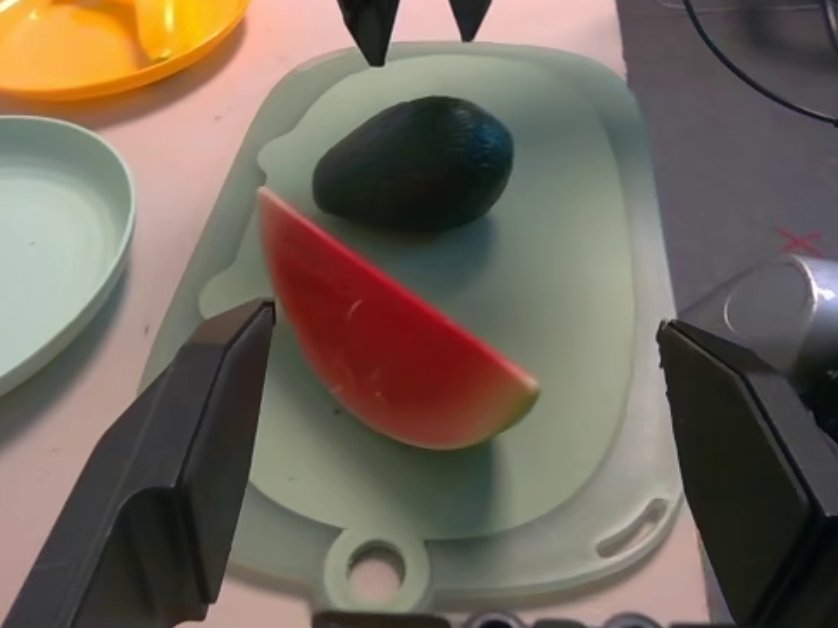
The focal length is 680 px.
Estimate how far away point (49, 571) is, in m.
0.069
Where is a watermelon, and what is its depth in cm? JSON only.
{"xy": [416, 376], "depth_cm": 21.6}
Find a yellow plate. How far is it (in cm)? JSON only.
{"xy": [33, 40], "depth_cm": 45.5}
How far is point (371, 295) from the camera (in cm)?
22.3
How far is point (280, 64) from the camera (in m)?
0.433
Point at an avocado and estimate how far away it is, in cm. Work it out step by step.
Position in the image: (428, 164)
Opposite edges: (412, 100), (412, 230)
Apparent size = 230 − 100 = 130 px
Physical size ≈ 5.7 cm
Depth = focal length × physical size / apparent size = 680 × 5.7 / 130 = 29.8 cm
